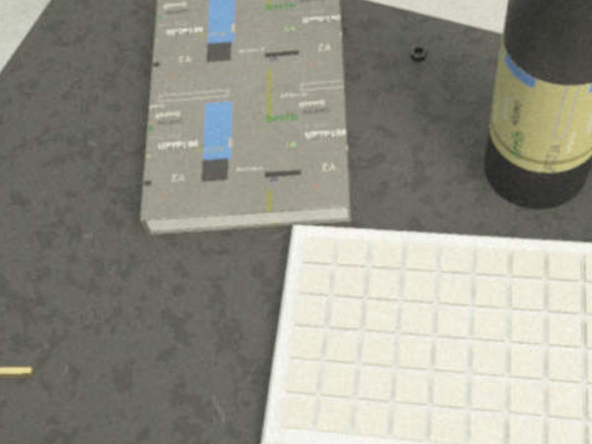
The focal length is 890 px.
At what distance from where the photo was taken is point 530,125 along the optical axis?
0.46m

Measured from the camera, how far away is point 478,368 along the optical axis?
1.507 feet

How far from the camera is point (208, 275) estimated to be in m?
0.52

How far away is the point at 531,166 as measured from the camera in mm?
484

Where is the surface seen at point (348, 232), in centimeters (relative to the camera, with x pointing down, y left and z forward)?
(0.6, -3.0, 51.0)

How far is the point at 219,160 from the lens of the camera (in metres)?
0.54

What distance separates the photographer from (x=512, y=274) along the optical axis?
48.3 centimetres

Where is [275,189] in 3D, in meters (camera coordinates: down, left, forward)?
(-0.019, 0.012, 0.524)

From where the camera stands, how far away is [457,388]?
455 millimetres

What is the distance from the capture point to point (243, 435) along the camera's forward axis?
0.47m

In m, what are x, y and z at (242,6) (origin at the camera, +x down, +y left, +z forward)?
(-0.143, 0.036, 0.597)

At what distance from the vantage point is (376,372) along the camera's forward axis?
46.4 centimetres
